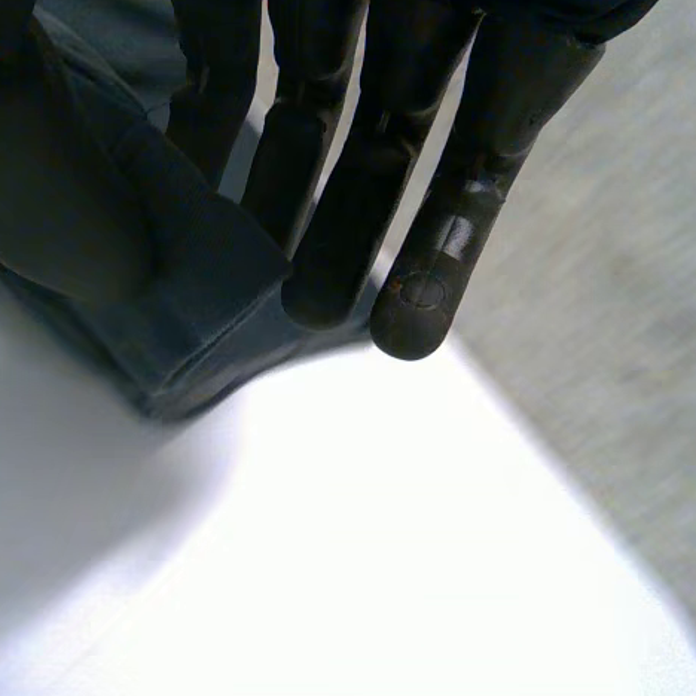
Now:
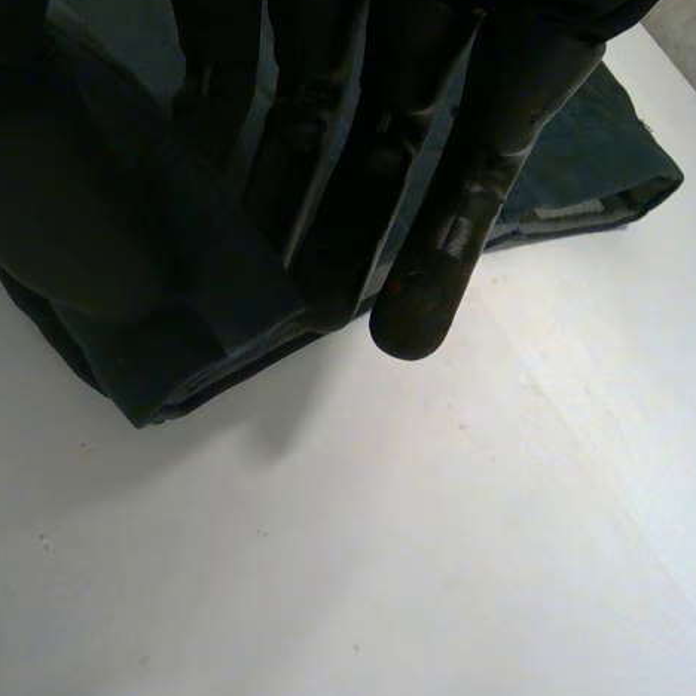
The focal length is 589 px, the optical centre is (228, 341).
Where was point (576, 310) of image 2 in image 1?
[227, 649]
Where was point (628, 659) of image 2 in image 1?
out of view
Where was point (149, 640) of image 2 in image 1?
out of view
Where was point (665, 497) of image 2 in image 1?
out of view
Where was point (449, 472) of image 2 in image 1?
out of view
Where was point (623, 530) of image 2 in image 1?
out of view
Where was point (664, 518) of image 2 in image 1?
out of view
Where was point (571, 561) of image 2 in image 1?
out of view
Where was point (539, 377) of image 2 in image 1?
out of view
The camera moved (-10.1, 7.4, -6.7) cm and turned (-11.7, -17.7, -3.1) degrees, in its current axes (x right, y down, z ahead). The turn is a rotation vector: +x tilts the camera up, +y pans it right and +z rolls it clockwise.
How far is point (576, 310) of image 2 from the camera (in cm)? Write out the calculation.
In image 1: (227, 649)
Lens distortion: small
With the camera's turn undone = (227, 649) rotated by (11.7, 17.7, 3.1) degrees = (394, 522)
Shift in y = 522 - 310 = 212 px
Pixels from centre = 522 - 341 = 181 px
Depth = (focal length × move down - pixels from centre × move ahead) / shift = (589 × 7.4 - 181 × (-6.7)) / 212 = (4358.6 - (-1212.7)) / 212 = 5571.3 / 212 = 26.3 cm
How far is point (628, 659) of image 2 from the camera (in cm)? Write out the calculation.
In image 1: out of view, so can't triangulate
Estimated depth ≈ 18.4 cm
